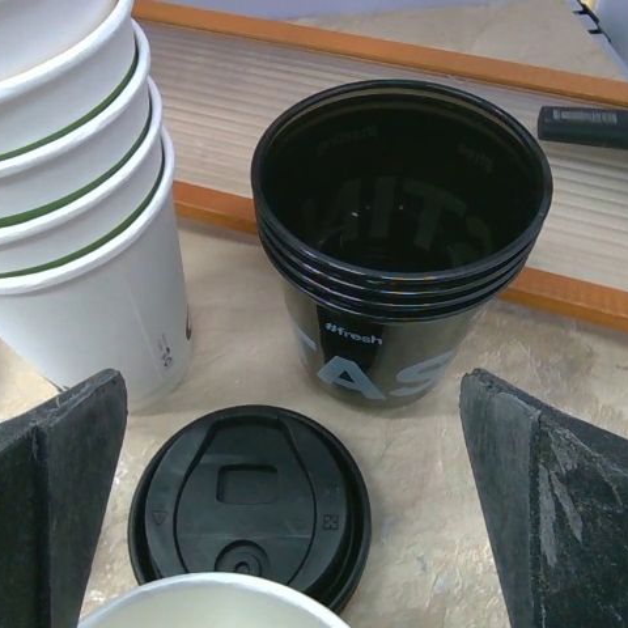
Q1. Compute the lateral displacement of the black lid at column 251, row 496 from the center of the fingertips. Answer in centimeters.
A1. 1.5 left

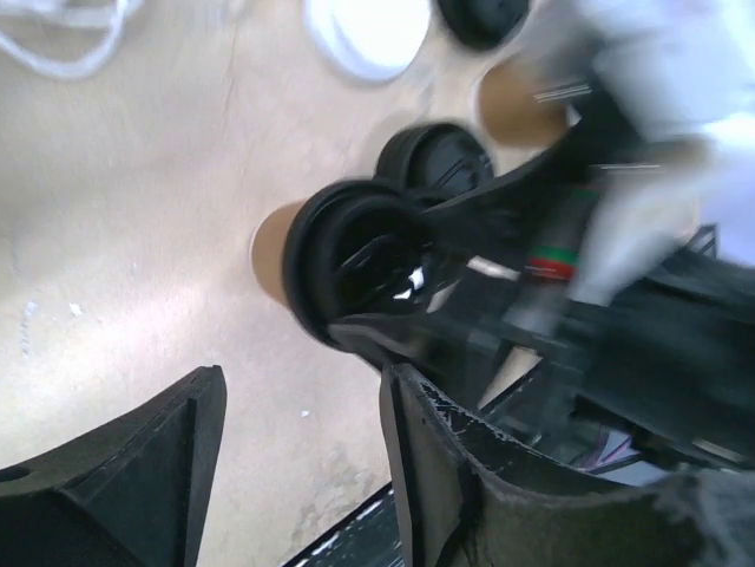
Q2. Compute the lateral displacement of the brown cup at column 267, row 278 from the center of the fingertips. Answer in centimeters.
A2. 3.2 left

